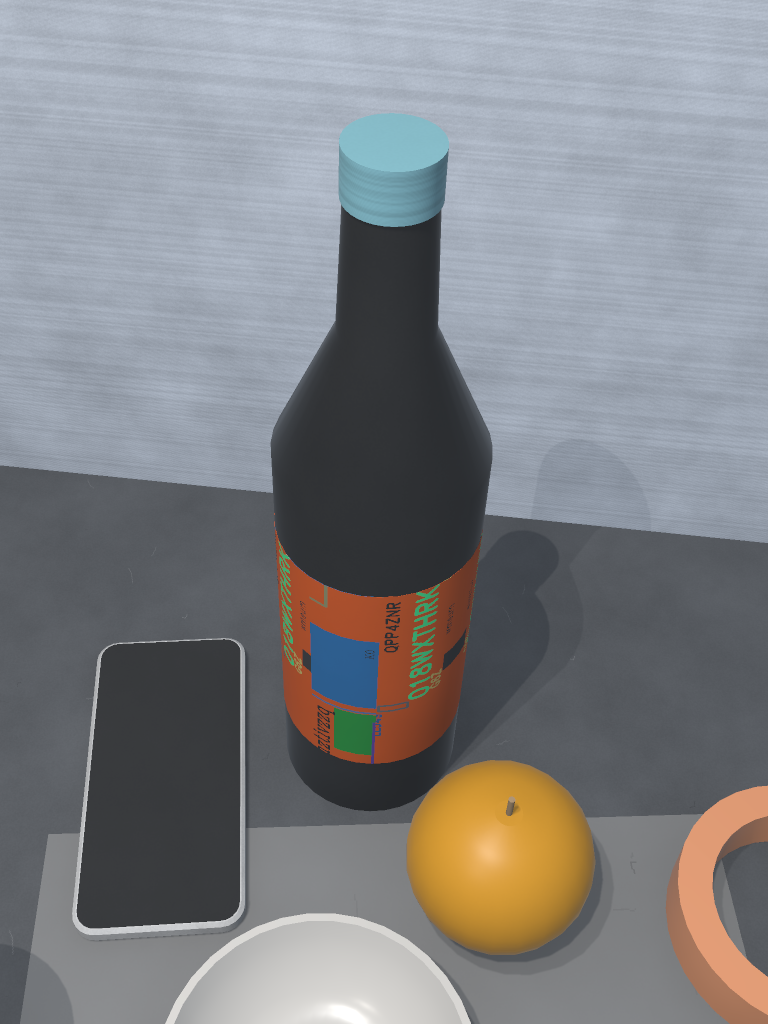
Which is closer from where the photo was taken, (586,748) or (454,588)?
(454,588)

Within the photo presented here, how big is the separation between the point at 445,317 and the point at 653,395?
124 mm

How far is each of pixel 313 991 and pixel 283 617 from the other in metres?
0.145

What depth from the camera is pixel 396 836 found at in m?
0.516

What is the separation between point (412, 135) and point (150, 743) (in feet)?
1.018

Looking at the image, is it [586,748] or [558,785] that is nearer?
[558,785]

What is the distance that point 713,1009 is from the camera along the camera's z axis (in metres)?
0.470

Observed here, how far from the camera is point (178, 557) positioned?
2.024ft

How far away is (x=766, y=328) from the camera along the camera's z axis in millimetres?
619

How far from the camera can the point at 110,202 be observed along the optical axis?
1.989 feet

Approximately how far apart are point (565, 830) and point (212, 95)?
361 mm

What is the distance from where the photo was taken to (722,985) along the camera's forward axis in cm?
45.6

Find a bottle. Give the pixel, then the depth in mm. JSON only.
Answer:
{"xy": [379, 493], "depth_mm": 381}

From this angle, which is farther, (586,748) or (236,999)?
(586,748)

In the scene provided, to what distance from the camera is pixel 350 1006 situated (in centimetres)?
46.1

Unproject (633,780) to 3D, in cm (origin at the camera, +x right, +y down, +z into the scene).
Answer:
(11.1, 12.0, 53.8)

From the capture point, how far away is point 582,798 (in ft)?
1.742

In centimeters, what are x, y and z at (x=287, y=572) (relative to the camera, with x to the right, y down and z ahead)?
(-3.5, 2.2, 43.1)
